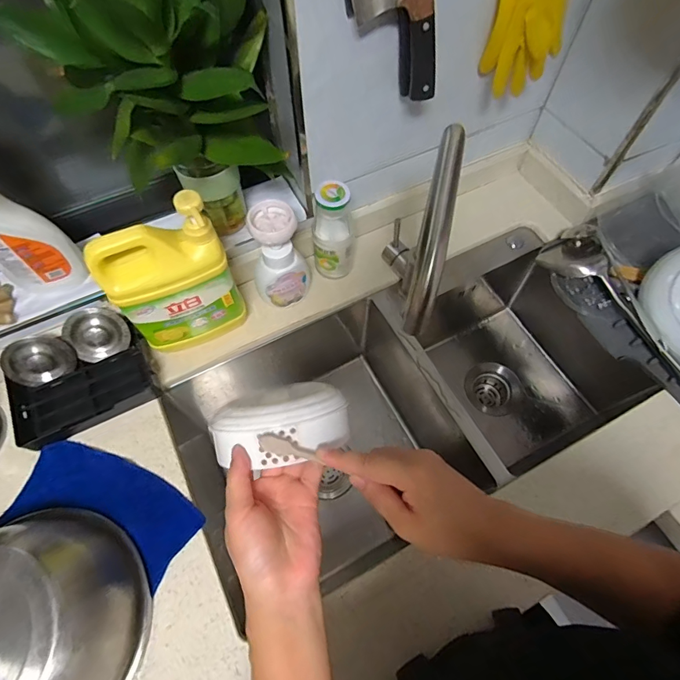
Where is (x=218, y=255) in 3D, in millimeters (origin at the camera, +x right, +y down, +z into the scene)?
(-149, -103, 511)

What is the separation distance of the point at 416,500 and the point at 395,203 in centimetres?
54.8

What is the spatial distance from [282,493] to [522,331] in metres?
0.73

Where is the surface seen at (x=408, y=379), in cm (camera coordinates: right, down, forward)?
(11.3, 6.6, 69.6)

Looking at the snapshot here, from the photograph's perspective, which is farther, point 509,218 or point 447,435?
point 509,218

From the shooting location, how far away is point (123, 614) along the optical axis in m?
0.47

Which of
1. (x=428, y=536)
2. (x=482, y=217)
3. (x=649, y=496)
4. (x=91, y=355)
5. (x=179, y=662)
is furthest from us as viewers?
(x=482, y=217)

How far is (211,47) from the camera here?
1.353 feet

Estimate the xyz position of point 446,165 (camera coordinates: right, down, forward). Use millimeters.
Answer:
(98, -161, 386)

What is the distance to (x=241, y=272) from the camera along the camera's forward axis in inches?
26.62

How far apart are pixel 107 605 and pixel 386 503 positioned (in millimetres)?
369

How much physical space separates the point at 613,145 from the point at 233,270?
2.069ft

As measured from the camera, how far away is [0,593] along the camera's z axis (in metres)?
0.41

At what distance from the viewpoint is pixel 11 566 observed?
16.57 inches

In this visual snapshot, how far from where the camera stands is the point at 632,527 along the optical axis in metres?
0.55

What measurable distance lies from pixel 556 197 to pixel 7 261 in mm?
874

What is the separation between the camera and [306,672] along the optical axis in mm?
293

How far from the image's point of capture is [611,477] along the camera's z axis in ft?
1.86

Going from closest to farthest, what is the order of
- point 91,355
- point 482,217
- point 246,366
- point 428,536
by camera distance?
point 428,536 → point 91,355 → point 246,366 → point 482,217

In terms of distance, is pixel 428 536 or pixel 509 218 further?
pixel 509 218

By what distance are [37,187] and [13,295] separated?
0.511ft

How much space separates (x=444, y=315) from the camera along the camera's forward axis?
105.0 cm

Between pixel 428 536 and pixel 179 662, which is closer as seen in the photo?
pixel 428 536
